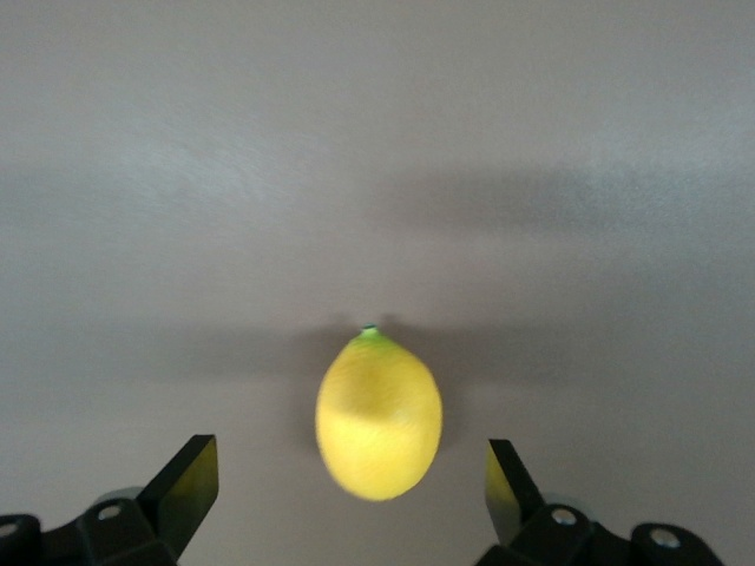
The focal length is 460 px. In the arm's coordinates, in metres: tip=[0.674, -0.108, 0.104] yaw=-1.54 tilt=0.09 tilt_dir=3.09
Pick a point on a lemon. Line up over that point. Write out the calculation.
Lemon: pixel (379, 418)
Where the gripper would land: (360, 398)
Error right in the picture: about 0.009 m
Error up in the picture: about -0.008 m
Picture right, in the arm's axes = (cos(yaw), sin(yaw)) = (cos(-1.54), sin(-1.54)) = (0.031, -1.000)
Picture up, in the arm's axes = (-sin(yaw), cos(yaw)) = (1.000, 0.031)
Move = error right * picture right + error up * picture up = 0.009 * (0.031, -1.000) + (-0.008) * (1.000, 0.031) = (-0.008, -0.009) m
Target = tip + move = (0.674, -0.108) + (-0.008, -0.009) = (0.666, -0.117) m
Distance to move = sqrt((-0.008)^2 + (-0.009)^2) = 0.012 m
Lined up before the move (within 0.02 m)? 0.012 < 0.02, so yes
